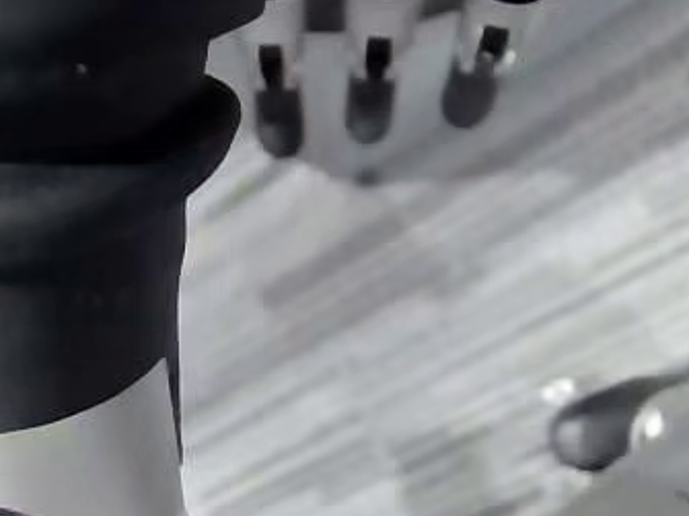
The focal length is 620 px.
The estimated distance from the surface at (161, 401) to the surface at (276, 486) is 0.607m.
The surface at (502, 264) lies at a distance from the surface at (144, 311) of about 0.516m.
Looking through the camera, the surface at (502, 264) is about 0.579m away.
The surface at (35, 153) lies at a distance from the surface at (107, 27) of about 0.017m.
The surface at (144, 311) sits 0.094m from the camera.
For the surface at (276, 486) versus the surface at (35, 153), closer to the camera is the surface at (35, 153).
